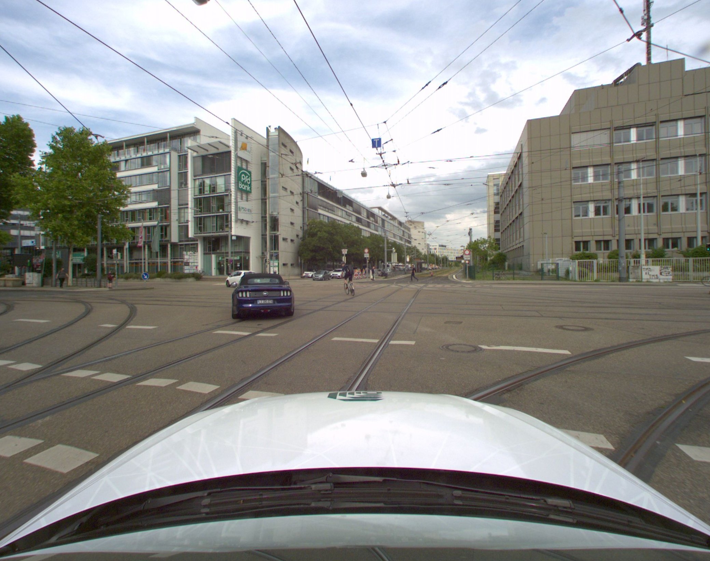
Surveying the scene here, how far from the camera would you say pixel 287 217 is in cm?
5671

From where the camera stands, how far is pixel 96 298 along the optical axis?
18873 millimetres

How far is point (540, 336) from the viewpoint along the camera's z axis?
718 centimetres

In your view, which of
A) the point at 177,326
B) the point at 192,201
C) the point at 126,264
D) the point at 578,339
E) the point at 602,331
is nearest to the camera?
the point at 578,339

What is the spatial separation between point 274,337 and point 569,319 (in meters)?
8.03

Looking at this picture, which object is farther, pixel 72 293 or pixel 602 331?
pixel 72 293

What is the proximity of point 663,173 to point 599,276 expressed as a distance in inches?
815

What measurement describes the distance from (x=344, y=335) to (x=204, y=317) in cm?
553

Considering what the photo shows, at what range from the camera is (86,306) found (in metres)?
14.7

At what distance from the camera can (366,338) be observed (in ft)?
23.8

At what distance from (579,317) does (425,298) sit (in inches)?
291

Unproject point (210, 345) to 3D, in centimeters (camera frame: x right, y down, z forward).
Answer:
(-299, 131, 685)

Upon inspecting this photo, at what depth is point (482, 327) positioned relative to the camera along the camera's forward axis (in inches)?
331

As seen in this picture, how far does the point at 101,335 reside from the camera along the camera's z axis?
8095 mm

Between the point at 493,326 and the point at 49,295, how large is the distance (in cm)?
2764

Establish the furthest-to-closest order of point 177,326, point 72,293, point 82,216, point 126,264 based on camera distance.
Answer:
point 126,264
point 82,216
point 72,293
point 177,326

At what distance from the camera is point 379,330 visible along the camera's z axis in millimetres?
8127

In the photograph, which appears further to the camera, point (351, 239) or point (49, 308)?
point (351, 239)

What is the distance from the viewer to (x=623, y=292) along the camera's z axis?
59.6 feet

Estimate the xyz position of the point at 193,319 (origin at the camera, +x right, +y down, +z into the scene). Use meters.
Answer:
(-5.04, 1.19, 10.28)

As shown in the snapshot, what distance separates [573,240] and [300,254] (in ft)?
138

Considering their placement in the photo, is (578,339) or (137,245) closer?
(578,339)

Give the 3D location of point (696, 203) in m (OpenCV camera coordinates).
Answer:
(41.58, -9.30, 40.64)
